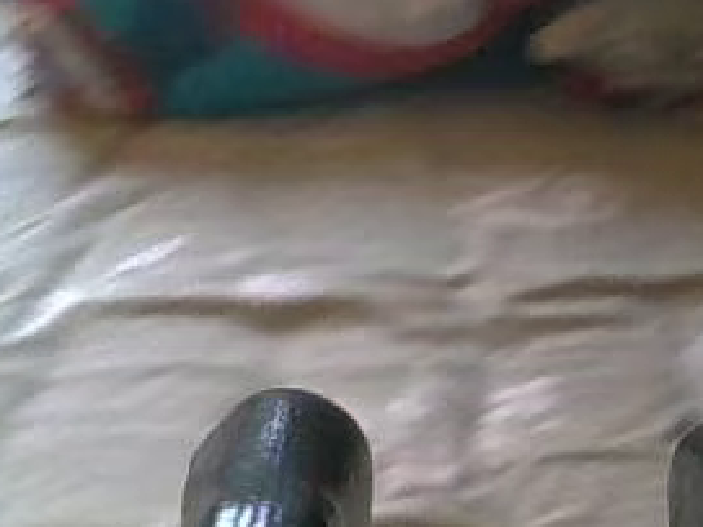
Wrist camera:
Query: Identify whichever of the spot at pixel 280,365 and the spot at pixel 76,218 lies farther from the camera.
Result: the spot at pixel 76,218
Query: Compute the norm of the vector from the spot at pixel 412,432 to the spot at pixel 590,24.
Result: 43.7cm
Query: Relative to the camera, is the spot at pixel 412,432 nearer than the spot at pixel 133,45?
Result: yes
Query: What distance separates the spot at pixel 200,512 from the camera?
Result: 8.0cm
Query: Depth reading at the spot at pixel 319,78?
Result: 94.4cm
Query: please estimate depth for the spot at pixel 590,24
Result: 89.3cm
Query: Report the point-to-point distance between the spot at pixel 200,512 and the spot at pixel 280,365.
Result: 61.1cm
